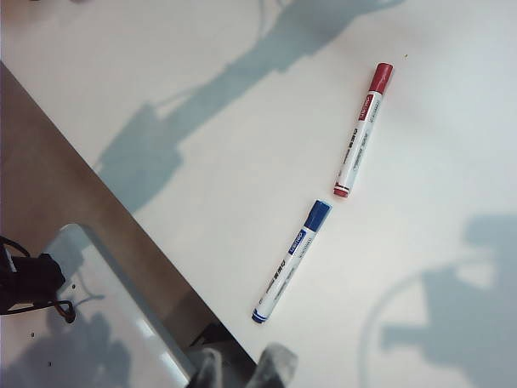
To move the red-ended white marker at 371,105 away from the middle of the image, do I slide it right or left? right
If a crop mistakenly cut the red-ended white marker at 371,105 out of the photo, which half was kept, right or left? left
Measuring in pixels up from the bottom edge of the photo, is the red-ended white marker at 371,105 at a lesser height than the blue marker at 320,210? no
